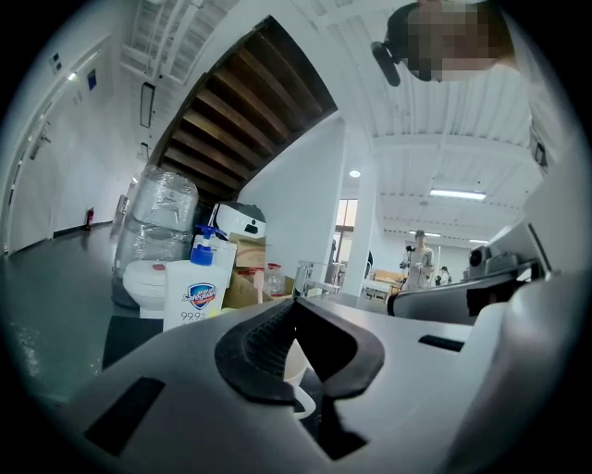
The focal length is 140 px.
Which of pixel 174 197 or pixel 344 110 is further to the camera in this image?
pixel 344 110

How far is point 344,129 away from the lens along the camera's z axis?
1.367m

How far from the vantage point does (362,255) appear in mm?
1769

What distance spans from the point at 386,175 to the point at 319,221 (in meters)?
2.349

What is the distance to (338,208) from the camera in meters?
1.284

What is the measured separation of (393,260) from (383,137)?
4.684 meters

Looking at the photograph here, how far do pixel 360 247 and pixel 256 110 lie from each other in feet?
6.887

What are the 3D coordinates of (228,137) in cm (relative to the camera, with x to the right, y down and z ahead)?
(-81.8, -117.3, 138.5)

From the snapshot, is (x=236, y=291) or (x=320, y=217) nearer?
(x=236, y=291)

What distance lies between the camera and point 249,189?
2055 millimetres

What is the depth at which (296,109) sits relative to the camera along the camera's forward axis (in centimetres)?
130.8

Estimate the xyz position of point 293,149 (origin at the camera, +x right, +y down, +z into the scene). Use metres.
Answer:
(-0.029, -1.138, 1.693)

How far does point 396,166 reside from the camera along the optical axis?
212.9 centimetres

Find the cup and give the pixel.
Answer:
(293, 366)

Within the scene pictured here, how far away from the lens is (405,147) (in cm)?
146.5

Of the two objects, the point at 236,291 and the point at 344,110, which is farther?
the point at 344,110

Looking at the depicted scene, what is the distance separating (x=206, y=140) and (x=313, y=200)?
1519 mm

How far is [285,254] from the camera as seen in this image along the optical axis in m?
1.377
